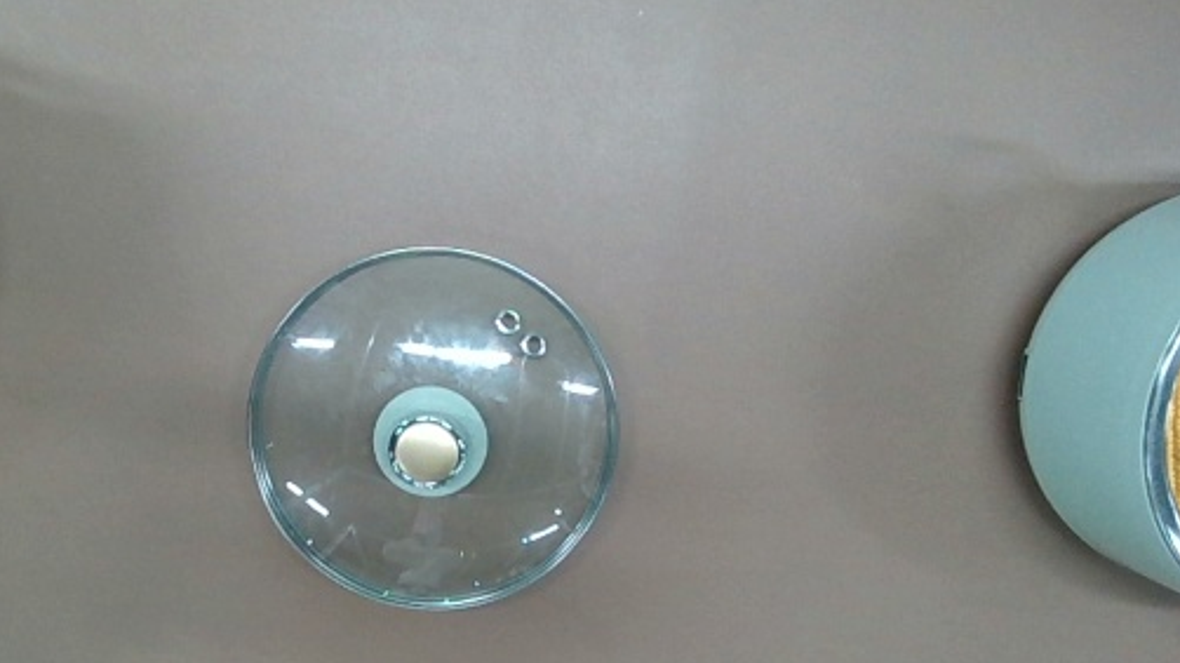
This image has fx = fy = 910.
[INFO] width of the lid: 239mm
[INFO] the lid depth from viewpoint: 555mm
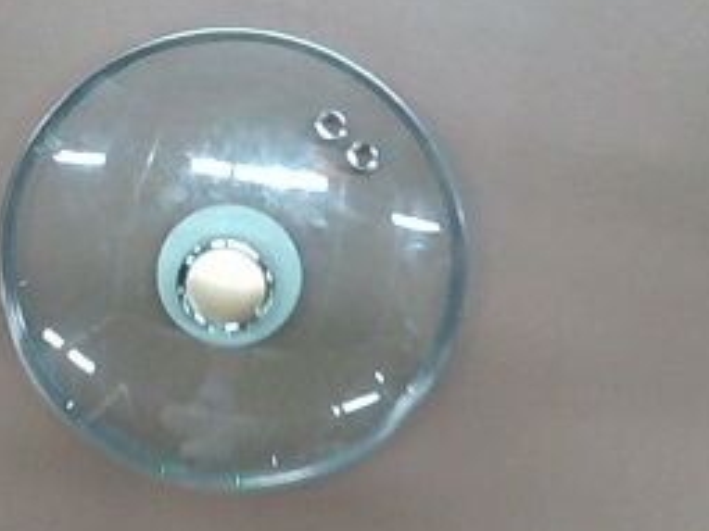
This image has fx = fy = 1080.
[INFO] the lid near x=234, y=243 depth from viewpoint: 508mm
